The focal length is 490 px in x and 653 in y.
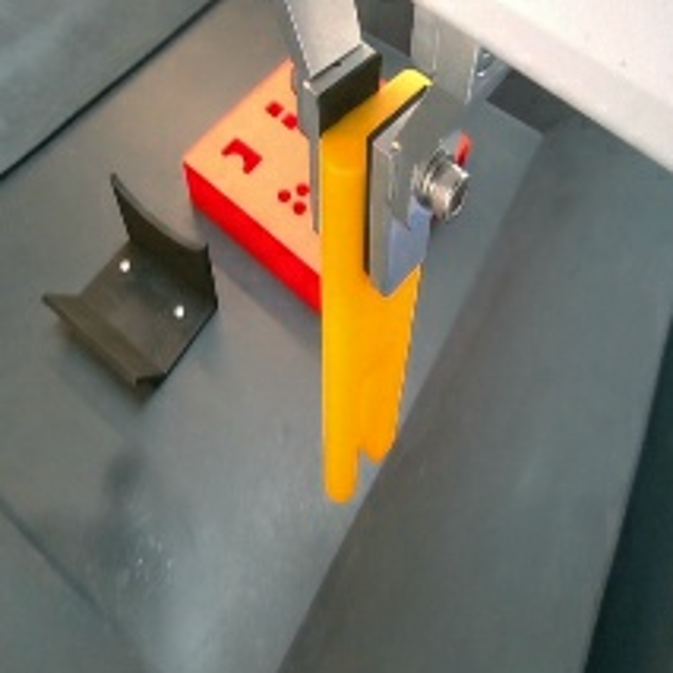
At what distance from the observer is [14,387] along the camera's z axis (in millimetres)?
460

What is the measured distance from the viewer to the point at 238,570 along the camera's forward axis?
1.328 feet

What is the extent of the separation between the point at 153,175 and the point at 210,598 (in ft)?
1.22

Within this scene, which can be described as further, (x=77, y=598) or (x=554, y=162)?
(x=554, y=162)

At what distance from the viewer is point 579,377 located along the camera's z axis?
348 millimetres

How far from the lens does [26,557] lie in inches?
15.04

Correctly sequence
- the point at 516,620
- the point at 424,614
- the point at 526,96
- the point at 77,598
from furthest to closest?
the point at 526,96 → the point at 77,598 → the point at 424,614 → the point at 516,620

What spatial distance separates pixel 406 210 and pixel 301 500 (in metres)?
0.34

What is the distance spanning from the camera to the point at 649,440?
0.36m

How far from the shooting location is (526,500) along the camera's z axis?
0.32 meters

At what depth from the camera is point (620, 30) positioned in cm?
6.4

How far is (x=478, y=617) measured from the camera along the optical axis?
0.29 meters

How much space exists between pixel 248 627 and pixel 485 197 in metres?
0.44

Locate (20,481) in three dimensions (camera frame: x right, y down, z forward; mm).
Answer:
(-271, 94, 424)

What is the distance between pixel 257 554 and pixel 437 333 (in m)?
0.24

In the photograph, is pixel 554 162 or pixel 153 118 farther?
pixel 153 118

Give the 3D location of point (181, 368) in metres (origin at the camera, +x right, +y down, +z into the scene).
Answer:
(-0.149, 0.023, 0.478)

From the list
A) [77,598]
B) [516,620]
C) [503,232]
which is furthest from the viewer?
[503,232]

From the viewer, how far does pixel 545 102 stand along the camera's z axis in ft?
2.08

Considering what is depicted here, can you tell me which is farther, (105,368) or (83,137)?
(83,137)

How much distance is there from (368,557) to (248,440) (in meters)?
0.14

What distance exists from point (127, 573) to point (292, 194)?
0.30 metres

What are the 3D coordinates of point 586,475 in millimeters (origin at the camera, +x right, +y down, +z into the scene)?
(153, 64, 297)
